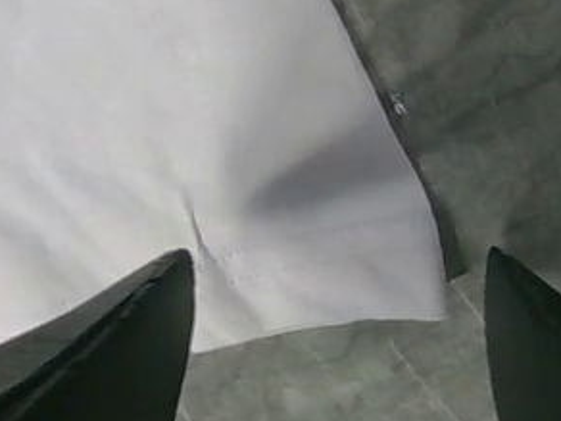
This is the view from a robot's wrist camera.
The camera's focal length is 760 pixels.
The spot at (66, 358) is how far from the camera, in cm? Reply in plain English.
The spot at (66, 358) has a depth from the camera of 9.7cm.

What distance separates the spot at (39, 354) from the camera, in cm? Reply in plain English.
From the lens, the spot at (39, 354) is about 9.8cm away.

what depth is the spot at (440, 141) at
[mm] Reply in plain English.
The spot at (440, 141) sits 142mm from the camera.

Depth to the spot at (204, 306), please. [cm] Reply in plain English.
The camera sees the spot at (204, 306) at a depth of 18.1cm.

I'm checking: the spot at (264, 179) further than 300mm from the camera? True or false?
False.

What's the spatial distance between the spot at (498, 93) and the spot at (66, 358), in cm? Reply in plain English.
The actual distance between the spot at (498, 93) and the spot at (66, 358) is close to 8.5cm.

